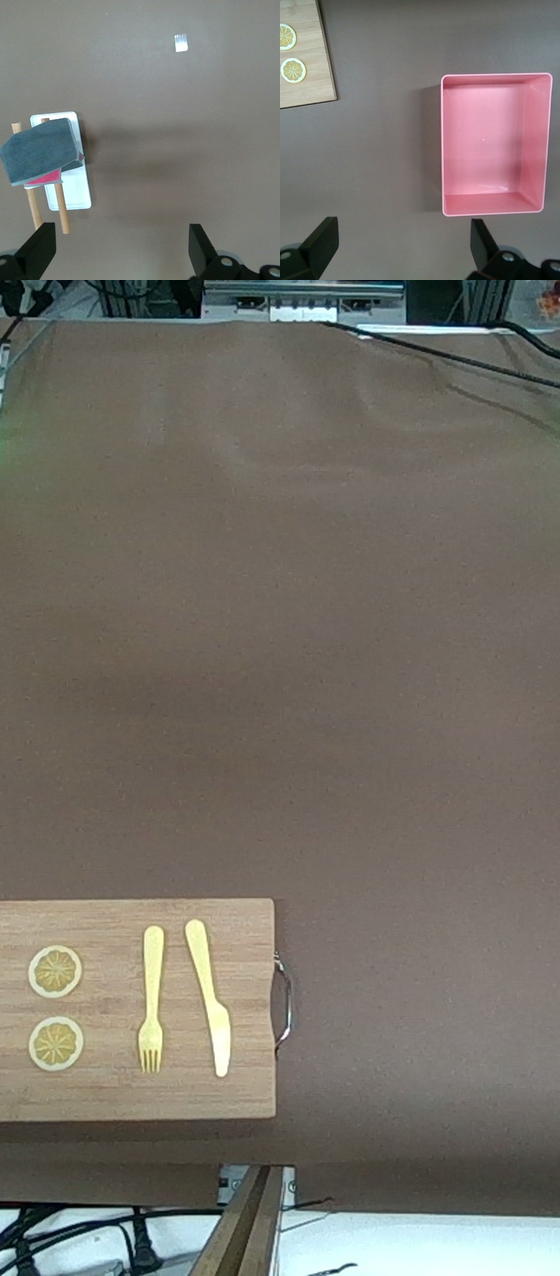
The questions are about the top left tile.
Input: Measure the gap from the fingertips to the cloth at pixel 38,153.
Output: ~28cm
